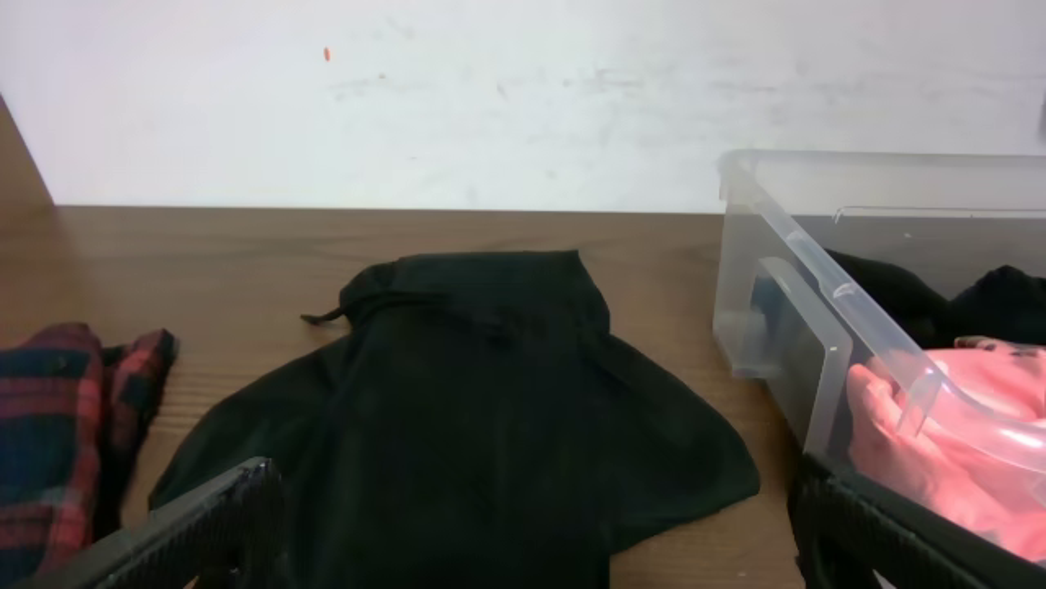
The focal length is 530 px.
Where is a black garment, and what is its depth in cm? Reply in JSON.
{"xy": [487, 444], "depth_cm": 28.4}
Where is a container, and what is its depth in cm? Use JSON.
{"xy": [938, 215], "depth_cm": 37.6}
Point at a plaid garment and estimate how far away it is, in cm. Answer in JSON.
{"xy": [82, 386], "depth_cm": 28.1}
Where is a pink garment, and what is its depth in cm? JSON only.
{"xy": [927, 465], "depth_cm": 19.6}
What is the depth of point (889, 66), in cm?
50.9
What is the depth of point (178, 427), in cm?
32.0
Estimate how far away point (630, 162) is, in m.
0.57
